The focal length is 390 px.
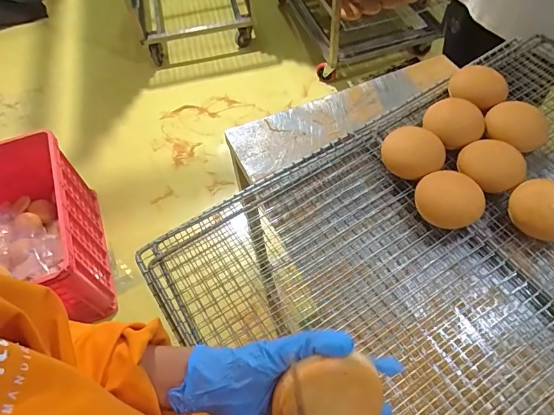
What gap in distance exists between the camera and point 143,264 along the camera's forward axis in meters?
0.609

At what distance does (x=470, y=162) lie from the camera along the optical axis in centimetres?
62.5

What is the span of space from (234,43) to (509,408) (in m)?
2.178

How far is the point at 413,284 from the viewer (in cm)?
56.5

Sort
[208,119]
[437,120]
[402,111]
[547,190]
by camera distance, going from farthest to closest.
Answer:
[208,119] → [402,111] → [437,120] → [547,190]

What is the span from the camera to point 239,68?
90.07 inches

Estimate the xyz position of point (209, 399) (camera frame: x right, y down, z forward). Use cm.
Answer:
(-5.8, 16.5, 33.1)

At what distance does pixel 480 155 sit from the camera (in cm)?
62.4

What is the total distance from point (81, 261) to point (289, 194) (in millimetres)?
881

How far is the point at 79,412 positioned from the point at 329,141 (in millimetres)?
575

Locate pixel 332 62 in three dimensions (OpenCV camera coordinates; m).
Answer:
(0.267, -0.693, 1.896)

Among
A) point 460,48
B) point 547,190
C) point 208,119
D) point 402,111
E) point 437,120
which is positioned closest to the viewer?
point 547,190

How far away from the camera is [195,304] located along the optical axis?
56.3cm

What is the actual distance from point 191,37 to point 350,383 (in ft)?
7.291

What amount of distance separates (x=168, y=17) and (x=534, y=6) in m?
2.192

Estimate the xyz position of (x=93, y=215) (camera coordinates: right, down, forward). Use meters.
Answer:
(-0.737, 0.032, 1.587)

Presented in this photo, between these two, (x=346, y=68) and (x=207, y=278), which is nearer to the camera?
(x=207, y=278)

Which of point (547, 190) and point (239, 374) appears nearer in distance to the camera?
point (239, 374)

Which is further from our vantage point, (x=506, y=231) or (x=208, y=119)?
(x=208, y=119)

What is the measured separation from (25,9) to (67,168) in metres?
1.396

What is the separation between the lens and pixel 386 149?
0.650 m

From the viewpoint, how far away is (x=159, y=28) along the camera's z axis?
2.403 meters

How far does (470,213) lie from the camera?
578mm
